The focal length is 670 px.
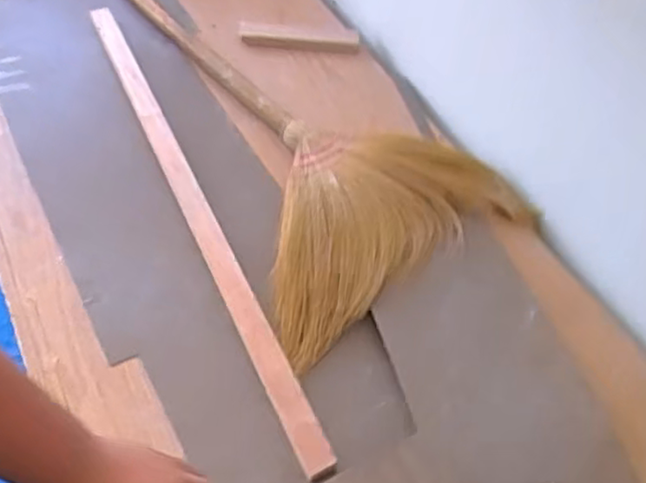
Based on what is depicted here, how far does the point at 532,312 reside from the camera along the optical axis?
0.735 m

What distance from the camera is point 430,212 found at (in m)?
0.823

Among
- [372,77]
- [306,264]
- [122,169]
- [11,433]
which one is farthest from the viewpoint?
[372,77]

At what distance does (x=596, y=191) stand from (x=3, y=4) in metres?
1.429

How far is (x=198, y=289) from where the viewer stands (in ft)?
2.498

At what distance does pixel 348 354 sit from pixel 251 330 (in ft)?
0.351

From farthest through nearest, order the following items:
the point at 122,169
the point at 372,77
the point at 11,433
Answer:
the point at 372,77 > the point at 122,169 > the point at 11,433

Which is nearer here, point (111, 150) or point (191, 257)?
point (191, 257)

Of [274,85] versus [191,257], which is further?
[274,85]

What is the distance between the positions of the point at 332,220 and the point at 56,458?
430 millimetres

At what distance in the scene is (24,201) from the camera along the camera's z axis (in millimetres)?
856

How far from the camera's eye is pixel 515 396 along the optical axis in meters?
0.672

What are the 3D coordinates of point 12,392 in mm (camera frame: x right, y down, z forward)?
(-198, 96, 427)

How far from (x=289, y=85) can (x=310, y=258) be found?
0.344 meters

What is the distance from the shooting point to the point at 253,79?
3.290ft

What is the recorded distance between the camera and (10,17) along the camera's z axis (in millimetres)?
1081

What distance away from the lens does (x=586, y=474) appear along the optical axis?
62.9cm

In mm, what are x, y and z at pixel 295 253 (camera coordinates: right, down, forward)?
(-31, 14, 764)

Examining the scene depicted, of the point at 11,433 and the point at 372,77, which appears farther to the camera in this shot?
the point at 372,77

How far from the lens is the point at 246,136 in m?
0.951

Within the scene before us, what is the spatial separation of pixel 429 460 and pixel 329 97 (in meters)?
0.561

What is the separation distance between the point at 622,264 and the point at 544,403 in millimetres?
1327

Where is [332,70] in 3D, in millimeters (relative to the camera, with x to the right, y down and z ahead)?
(14, -260, 1020)
